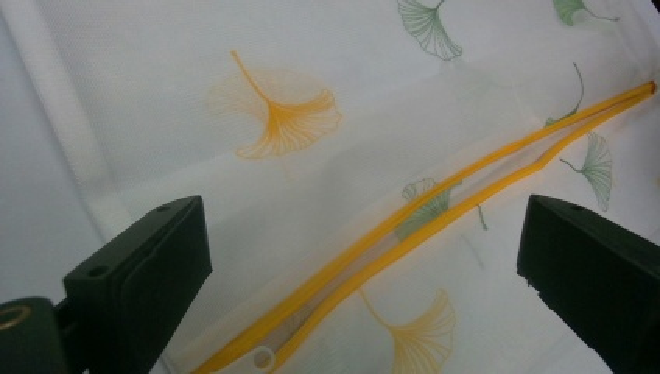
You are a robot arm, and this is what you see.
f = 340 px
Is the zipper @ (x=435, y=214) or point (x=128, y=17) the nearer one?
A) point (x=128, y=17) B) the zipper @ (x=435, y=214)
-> A
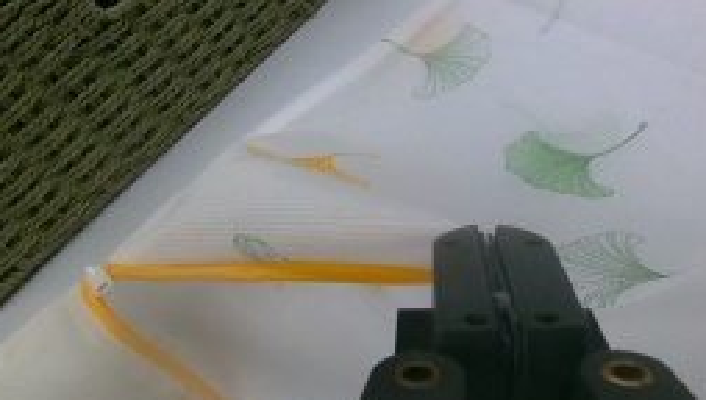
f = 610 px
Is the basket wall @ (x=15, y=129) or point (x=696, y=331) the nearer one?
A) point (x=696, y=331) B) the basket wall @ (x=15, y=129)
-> A
